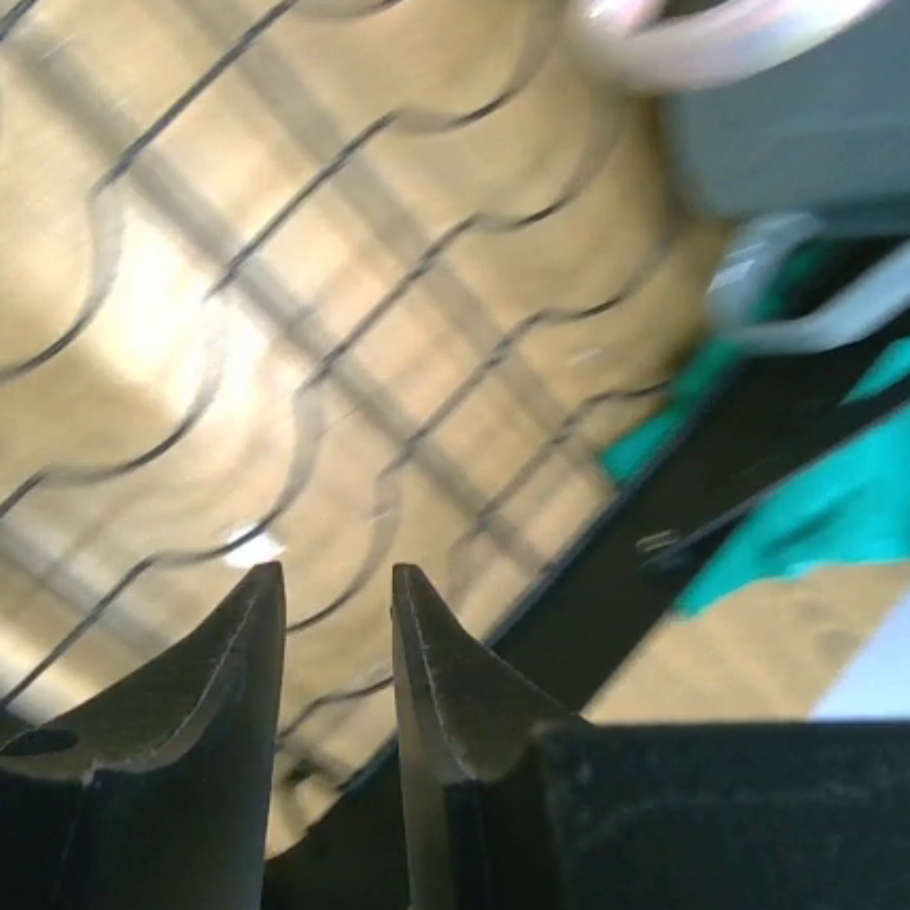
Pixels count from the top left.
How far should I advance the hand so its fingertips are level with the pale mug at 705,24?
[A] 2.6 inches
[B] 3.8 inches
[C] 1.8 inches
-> [B]
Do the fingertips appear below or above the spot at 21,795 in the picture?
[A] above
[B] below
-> [A]
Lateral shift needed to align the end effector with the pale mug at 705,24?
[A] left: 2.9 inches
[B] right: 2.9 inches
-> [B]
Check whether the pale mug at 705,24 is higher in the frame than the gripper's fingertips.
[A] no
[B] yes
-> [B]
